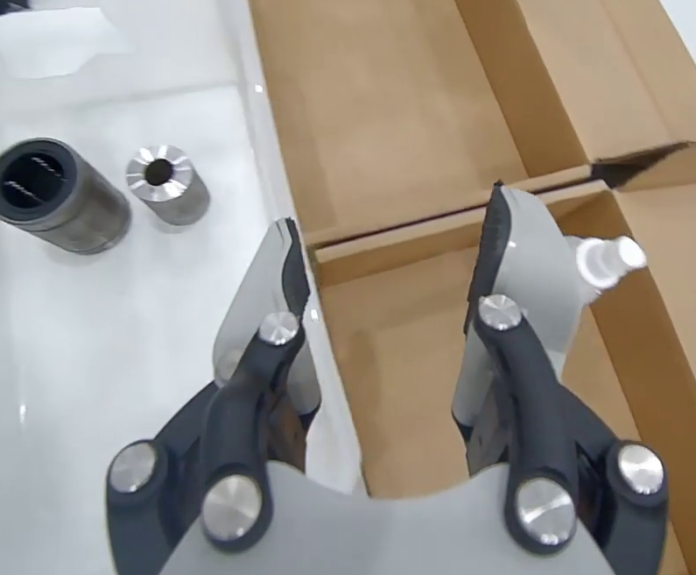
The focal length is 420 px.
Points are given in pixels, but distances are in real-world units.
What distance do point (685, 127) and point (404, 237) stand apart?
362 millimetres

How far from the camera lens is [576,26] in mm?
324

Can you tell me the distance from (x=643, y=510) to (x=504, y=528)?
2.5cm

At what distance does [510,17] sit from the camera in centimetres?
29.5

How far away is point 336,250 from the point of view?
24.8 centimetres

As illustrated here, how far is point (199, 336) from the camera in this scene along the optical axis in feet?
1.000

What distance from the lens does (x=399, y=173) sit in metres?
0.326

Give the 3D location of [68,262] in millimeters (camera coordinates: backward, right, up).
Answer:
(-304, -189, 18)

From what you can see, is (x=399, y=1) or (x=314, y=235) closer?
(x=314, y=235)

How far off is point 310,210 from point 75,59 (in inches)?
7.21

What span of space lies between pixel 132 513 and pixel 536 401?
6.7cm

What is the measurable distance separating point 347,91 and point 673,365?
0.322 metres

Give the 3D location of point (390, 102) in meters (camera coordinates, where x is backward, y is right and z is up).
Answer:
(-0.335, 0.032, 0.155)

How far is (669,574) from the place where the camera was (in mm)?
295

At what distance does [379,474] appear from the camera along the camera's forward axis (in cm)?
29.4

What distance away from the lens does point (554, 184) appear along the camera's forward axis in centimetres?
26.3

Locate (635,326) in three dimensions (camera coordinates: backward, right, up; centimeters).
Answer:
(-28.4, 20.8, -3.1)

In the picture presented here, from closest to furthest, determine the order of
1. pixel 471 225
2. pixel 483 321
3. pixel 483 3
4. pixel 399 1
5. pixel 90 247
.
pixel 483 321, pixel 471 225, pixel 90 247, pixel 483 3, pixel 399 1

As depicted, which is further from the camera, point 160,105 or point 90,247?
point 160,105

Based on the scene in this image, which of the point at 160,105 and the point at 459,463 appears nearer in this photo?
the point at 459,463

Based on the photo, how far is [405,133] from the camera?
332 millimetres

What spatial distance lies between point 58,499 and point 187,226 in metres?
0.183

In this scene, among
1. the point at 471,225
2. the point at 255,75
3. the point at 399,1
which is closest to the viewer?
the point at 255,75
